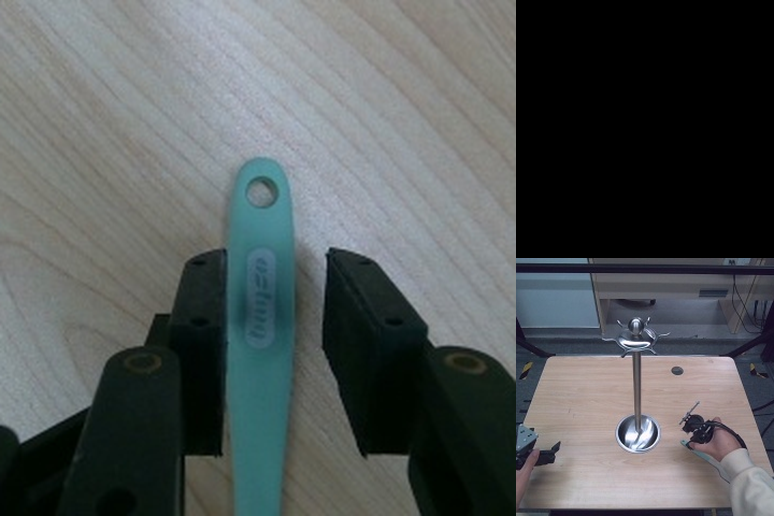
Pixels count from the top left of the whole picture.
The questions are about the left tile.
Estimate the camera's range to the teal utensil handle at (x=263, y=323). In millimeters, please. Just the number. 98
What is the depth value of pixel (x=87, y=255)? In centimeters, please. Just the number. 11.9
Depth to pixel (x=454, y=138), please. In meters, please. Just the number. 0.124
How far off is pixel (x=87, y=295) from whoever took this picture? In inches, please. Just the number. 4.7
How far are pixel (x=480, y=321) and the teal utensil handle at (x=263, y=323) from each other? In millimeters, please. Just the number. 66
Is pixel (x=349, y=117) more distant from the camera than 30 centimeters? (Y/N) N
